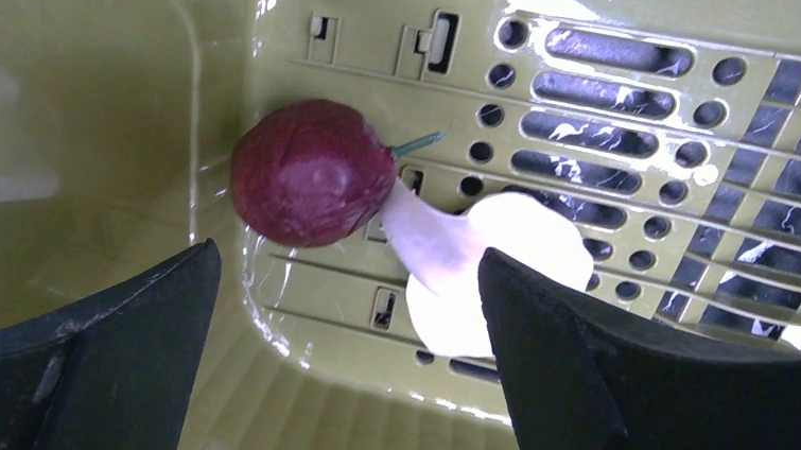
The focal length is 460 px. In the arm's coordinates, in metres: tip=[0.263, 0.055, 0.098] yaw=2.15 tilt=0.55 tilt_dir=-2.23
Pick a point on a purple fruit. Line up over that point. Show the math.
Purple fruit: at (312, 171)
Spot straight below the gripper: (359, 231)
Offset right in the image ≈ -0.014 m
Offset up in the image ≈ 0.025 m
Image right, in the arm's axes = (cos(yaw), sin(yaw)) = (cos(2.15), sin(2.15)) = (-0.547, 0.837)
Image up, in the arm's axes = (-sin(yaw), cos(yaw)) = (-0.837, -0.547)
Move = offset right × image right + offset up × image up = -0.014 × (-0.547, 0.837) + 0.025 × (-0.837, -0.547) = (-0.013, -0.025) m
Goal = tip + move = (0.263, 0.055) + (-0.013, -0.025) = (0.250, 0.030) m
Distance to move = √((-0.013)² + (-0.025)²) = 0.028 m
Lined up before moving (within 0.02 m)? 0.028 ≥ 0.02, so no
